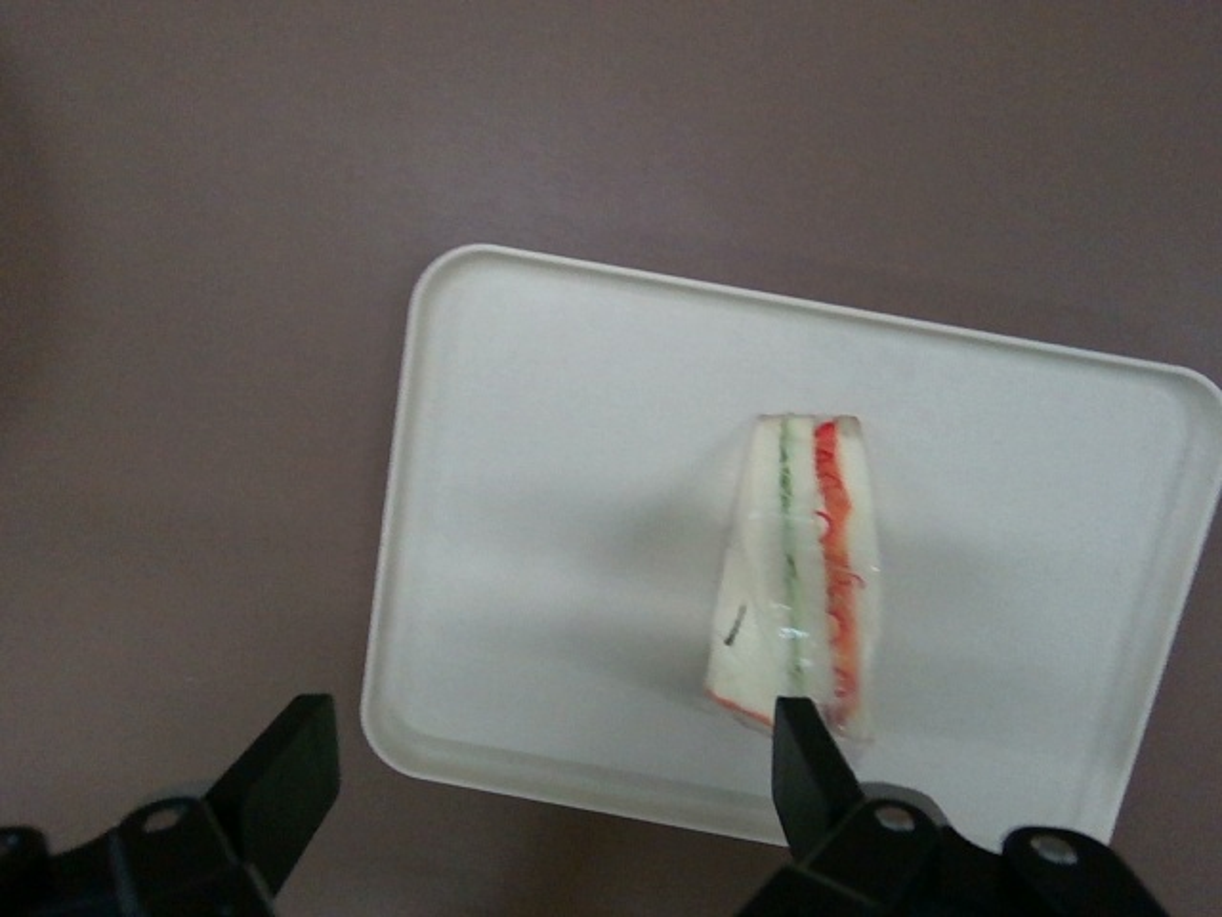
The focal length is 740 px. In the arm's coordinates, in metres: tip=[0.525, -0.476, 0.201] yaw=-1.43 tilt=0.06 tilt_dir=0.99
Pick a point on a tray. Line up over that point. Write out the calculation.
Tray: at (518, 575)
Where the gripper would land: (607, 524)
Gap right in the image ≈ -0.045 m
Gap up in the image ≈ -0.026 m
Image right, in the arm's axes = (cos(yaw), sin(yaw)) = (cos(-1.43), sin(-1.43)) = (0.140, -0.990)
Image up, in the arm's axes = (-sin(yaw), cos(yaw)) = (0.990, 0.140)
Move = gap right * image right + gap up * image up = -0.045 * (0.140, -0.990) + (-0.026) * (0.990, 0.140) = (-0.032, 0.041) m
Goal = tip + move = (0.525, -0.476) + (-0.032, 0.041) = (0.493, -0.435) m
Length of the move = sqrt((-0.032)^2 + 0.041^2) = 0.052 m
Lined up before moving (within 0.02 m)? 0.052 >= 0.02, so no
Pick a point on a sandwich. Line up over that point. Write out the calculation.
Sandwich: at (802, 575)
Where the gripper would land: (607, 524)
Gap right in the image ≈ 0.090 m
Gap up in the image ≈ -0.020 m
Image right, in the arm's axes = (cos(yaw), sin(yaw)) = (cos(-1.43), sin(-1.43)) = (0.140, -0.990)
Image up, in the arm's axes = (-sin(yaw), cos(yaw)) = (0.990, 0.140)
Move = gap right * image right + gap up * image up = 0.090 * (0.140, -0.990) + (-0.020) * (0.990, 0.140) = (-0.007, -0.092) m
Goal = tip + move = (0.525, -0.476) + (-0.007, -0.092) = (0.518, -0.568) m
Length of the move = sqrt((-0.007)^2 + (-0.092)^2) = 0.092 m
Lined up before moving (within 0.02 m)? 0.092 >= 0.02, so no
